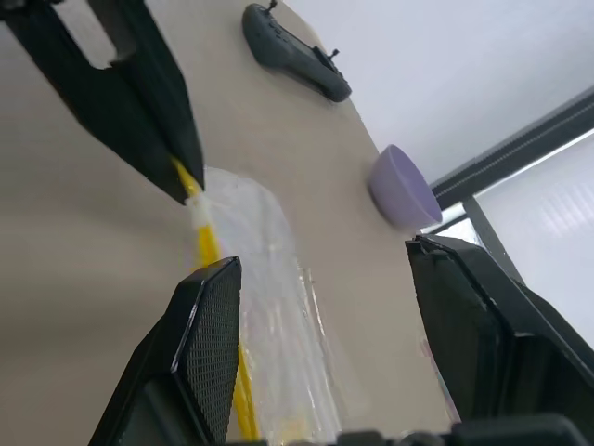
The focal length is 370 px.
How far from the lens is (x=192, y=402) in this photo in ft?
0.21

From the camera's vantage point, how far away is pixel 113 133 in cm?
10.2

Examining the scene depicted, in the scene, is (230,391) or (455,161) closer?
(230,391)

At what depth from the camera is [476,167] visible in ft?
2.43

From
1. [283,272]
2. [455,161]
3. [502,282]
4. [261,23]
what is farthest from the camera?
[455,161]

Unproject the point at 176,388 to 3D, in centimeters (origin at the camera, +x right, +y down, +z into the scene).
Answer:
(-1.9, 2.7, 6.1)

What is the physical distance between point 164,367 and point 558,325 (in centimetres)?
6.6

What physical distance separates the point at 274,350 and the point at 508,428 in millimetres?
157

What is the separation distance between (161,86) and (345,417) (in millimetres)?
207

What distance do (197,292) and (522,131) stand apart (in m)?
0.82

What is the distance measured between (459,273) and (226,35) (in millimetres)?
347

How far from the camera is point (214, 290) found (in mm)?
81

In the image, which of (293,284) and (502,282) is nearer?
(502,282)

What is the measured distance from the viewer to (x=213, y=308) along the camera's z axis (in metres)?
0.08

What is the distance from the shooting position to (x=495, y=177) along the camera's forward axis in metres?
0.73

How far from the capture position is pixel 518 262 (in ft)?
2.33

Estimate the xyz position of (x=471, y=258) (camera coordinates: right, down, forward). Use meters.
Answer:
(0.036, 0.007, 0.073)

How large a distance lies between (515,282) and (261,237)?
0.17m

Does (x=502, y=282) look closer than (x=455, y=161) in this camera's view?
Yes

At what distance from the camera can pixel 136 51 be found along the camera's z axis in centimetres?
9.8

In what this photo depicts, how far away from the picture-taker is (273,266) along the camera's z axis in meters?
0.23

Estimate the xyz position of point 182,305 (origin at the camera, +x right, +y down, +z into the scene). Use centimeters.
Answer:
(-2.2, 1.6, 7.2)

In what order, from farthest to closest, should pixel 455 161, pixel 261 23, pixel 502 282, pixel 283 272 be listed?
pixel 455 161 → pixel 261 23 → pixel 283 272 → pixel 502 282
